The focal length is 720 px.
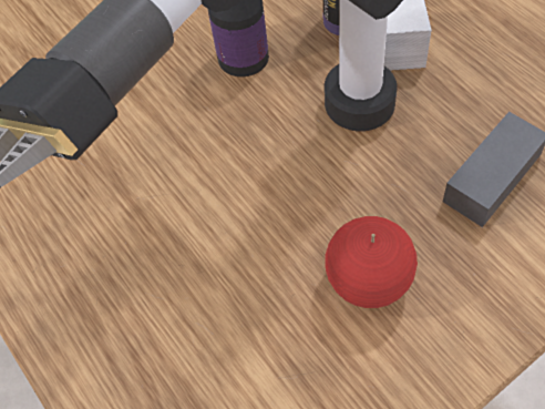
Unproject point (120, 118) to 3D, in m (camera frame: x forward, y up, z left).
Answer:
(0.752, 0.088, 0.154)

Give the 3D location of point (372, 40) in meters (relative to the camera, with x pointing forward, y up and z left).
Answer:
(0.631, 0.145, -0.089)

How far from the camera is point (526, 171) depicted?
26.61 inches

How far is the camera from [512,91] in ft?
2.409

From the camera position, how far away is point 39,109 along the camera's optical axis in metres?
0.443

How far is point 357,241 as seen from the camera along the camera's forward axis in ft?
1.891

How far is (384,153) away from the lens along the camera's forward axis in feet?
2.312

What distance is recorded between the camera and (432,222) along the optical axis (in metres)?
0.660

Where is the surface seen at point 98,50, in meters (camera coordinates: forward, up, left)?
(0.473, 0.099, 0.111)

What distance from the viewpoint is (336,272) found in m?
0.583

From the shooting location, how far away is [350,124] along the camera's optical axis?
710mm

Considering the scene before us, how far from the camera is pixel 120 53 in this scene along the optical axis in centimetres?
48.0
